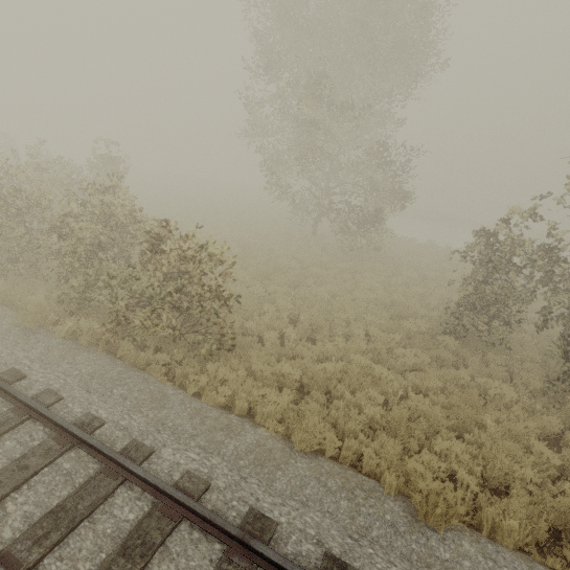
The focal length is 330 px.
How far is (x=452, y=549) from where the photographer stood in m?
4.57

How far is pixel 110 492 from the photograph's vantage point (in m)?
4.24

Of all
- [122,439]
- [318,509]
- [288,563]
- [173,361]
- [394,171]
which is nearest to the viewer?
[288,563]

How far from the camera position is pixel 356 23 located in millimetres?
16409

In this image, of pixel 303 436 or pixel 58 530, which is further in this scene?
pixel 303 436

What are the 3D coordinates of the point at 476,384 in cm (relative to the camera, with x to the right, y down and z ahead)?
(500, 261, 912)

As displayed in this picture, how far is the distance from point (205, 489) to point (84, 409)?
2634 millimetres

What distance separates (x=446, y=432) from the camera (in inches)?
296

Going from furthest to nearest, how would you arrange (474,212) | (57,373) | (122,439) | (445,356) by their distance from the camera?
(474,212)
(445,356)
(57,373)
(122,439)

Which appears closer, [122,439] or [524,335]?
[122,439]

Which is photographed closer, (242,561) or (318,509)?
(242,561)

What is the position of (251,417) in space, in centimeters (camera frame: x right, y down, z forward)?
(-70, 270, 677)

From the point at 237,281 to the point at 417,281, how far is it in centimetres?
868

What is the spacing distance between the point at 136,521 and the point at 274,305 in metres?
8.41

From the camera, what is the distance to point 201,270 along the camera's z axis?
25.2 ft

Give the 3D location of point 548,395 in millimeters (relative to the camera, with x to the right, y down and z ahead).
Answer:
(6902, 2918, 9244)

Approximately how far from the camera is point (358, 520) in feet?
15.5

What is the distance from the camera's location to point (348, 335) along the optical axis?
11.1m

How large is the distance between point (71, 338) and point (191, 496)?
18.2ft

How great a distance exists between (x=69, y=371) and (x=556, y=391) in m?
11.6

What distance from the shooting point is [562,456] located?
706cm

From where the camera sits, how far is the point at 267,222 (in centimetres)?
2581
